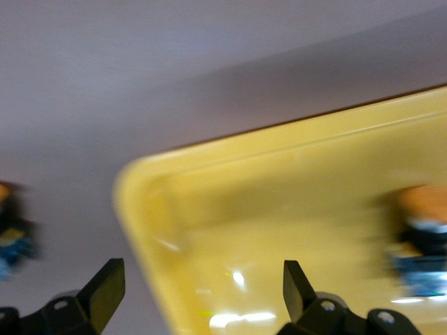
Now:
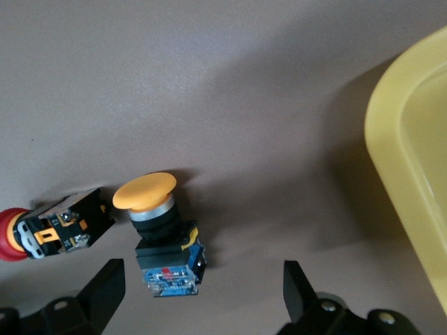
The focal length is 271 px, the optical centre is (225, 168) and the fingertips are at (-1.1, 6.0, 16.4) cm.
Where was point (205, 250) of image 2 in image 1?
[32, 245]
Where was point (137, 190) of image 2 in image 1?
out of view
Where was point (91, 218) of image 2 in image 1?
out of view
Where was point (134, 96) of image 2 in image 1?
out of view
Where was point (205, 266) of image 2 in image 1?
[28, 257]
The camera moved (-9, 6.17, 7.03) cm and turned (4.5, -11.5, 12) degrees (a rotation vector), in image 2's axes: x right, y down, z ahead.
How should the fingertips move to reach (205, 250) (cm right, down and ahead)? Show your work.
Same point in image 1: (32, 245)
Lens distortion: small
Corrected for the turn = (32, 245) rotated by (-4.5, 11.5, -12) degrees = (120, 290)
Shift in x = 120 - 205 = -85 px
Pixels from centre = 120 - 225 = -105 px
Depth = (focal length * move right - pixels from centre * move ahead) / shift = (271 * (-9) - (-105) * 7.03) / (-85) = (-2439 - (-738.15)) / (-85) = -1700.85 / (-85) = 20.0 cm
Right of the camera = (x - centre x) * depth / focal length = (205 - 225) * 20.0 / 271 = -1.5 cm
Down from the camera = (y - centre y) * depth / focal length = (250 - 168) * 20.0 / 271 = 6.1 cm
Offset = (right, down, depth) - fingertips = (-1.5, 6.1, 20.0) - (-1.1, 6.0, 16.4) = (-0.4, 0.1, 3.6) cm
Between the fingers? no
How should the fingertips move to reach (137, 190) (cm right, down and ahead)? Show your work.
Same point in image 1: out of view, so can't triangulate
Estimated depth ≈ 16.0 cm
Right of the camera = (x - centre x) * depth / focal length = (137 - 225) * 16.0 / 271 = -5.2 cm
Down from the camera = (y - centre y) * depth / focal length = (190 - 168) * 16.0 / 271 = 1.3 cm
Offset = (right, down, depth) - fingertips = (-5.2, 1.3, 16.0) - (-1.1, 6.0, 16.4) = (-4.1, -4.7, -0.4) cm
Between the fingers? no
